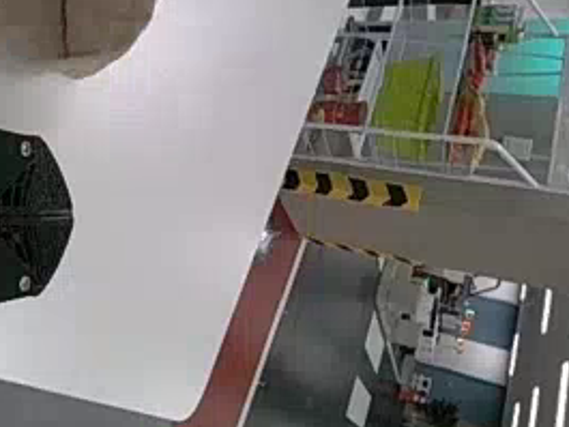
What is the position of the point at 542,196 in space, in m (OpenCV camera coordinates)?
(1.119, -0.075, 2.186)

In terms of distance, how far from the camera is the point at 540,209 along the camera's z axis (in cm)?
217.5

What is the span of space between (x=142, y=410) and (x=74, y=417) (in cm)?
125.4

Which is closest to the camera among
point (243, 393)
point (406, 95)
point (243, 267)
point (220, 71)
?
point (220, 71)

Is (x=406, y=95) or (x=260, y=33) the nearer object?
(x=260, y=33)

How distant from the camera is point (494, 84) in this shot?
2.517 meters

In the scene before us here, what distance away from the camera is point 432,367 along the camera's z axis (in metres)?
14.270

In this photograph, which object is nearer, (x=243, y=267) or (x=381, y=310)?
(x=243, y=267)

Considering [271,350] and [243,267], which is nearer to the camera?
[243,267]

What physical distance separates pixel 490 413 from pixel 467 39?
1411.6 centimetres

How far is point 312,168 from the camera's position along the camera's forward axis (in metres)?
2.536

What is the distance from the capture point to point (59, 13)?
29.3cm

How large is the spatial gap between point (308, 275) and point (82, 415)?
2.408m

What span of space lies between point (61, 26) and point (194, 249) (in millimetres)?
280

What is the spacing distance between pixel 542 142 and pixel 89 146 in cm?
240.6

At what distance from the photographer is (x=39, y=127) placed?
0.307 m

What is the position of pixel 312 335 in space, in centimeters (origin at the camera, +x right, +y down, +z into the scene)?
(22.9, 107.5, 414.6)

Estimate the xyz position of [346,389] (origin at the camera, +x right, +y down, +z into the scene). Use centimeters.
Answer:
(76.1, 222.3, 600.1)

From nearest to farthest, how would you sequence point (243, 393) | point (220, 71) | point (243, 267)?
point (220, 71), point (243, 267), point (243, 393)

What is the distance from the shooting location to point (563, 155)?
178.8 centimetres

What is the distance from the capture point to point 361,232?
2875 mm

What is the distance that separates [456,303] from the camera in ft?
37.080

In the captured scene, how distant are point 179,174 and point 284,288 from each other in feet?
9.464
